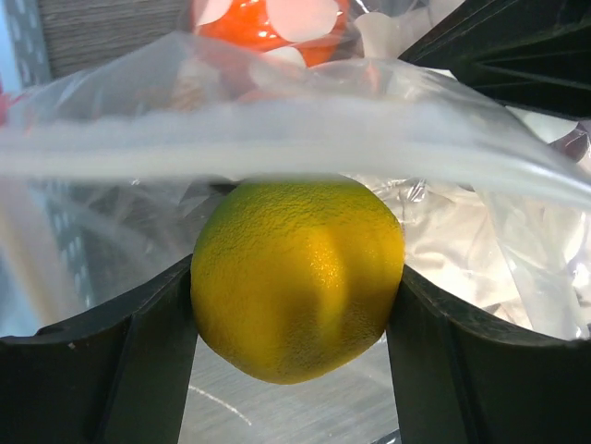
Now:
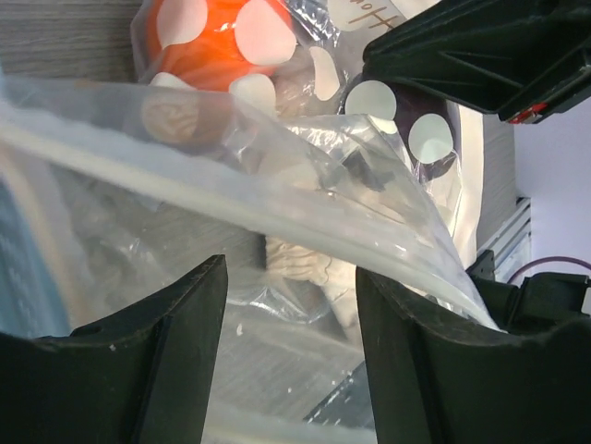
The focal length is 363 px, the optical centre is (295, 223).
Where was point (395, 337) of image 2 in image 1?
on the gripper
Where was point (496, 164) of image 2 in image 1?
out of view
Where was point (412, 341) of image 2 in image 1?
on the gripper
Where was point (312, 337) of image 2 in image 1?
hidden
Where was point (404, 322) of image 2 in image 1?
on the gripper
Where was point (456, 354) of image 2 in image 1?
on the gripper
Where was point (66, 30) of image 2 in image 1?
[138, 26]
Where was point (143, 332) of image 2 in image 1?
on the gripper
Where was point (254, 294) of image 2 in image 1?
hidden
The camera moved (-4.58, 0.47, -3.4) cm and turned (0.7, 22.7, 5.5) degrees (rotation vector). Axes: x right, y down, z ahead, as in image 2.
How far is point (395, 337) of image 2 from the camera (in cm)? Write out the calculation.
Match in image 1: it moves with the camera, so can't triangulate
Depth by eye: about 9.0 cm
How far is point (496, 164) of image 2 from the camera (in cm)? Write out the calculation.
Match in image 1: out of view, so can't triangulate
Depth by eye: about 56.7 cm
